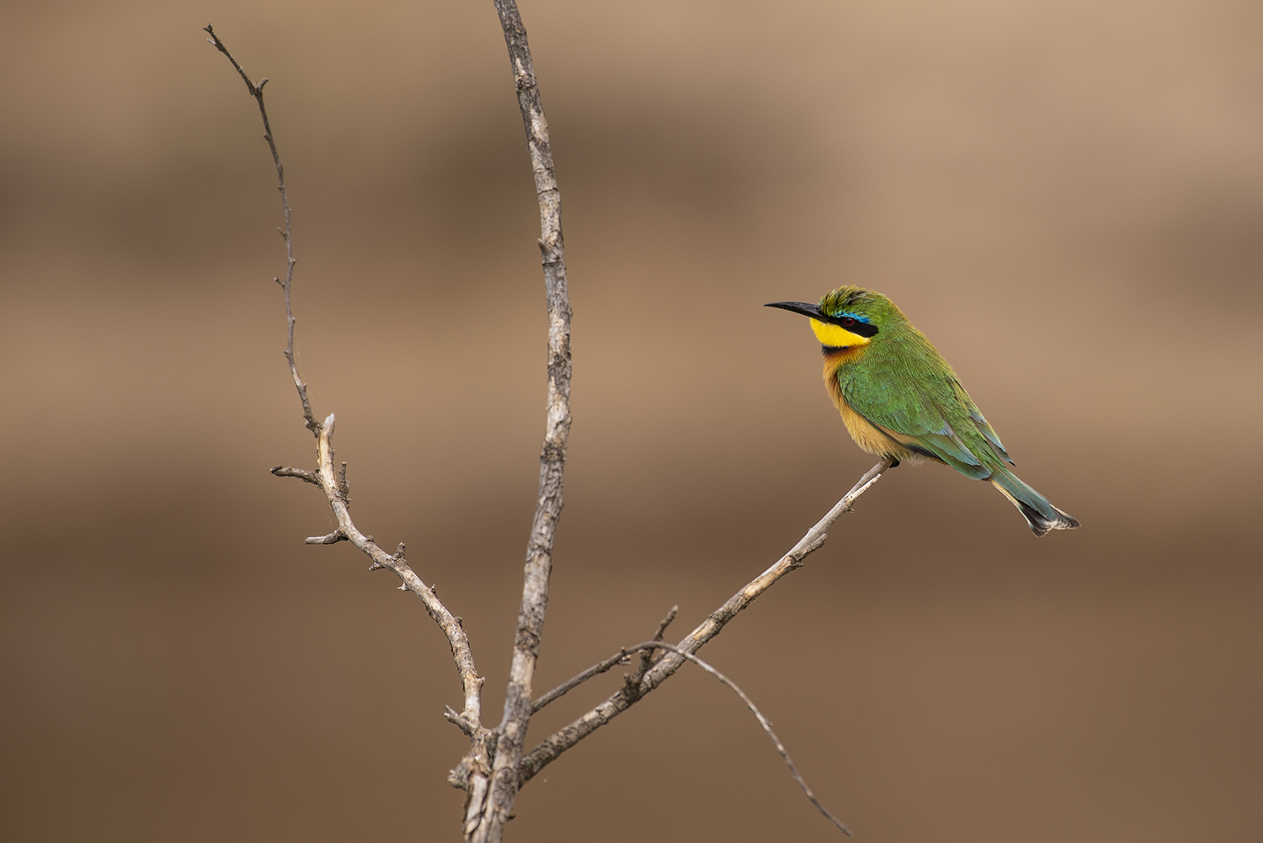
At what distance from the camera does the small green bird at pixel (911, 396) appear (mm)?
About 473 millimetres
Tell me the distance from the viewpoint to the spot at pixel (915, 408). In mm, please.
About 470 millimetres
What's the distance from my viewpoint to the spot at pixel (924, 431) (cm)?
About 46.5 centimetres
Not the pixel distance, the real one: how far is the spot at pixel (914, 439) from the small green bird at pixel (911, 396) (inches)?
About 0.7 inches
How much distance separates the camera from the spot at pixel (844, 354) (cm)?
About 49.9 centimetres
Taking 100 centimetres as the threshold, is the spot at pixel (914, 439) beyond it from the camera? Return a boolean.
False
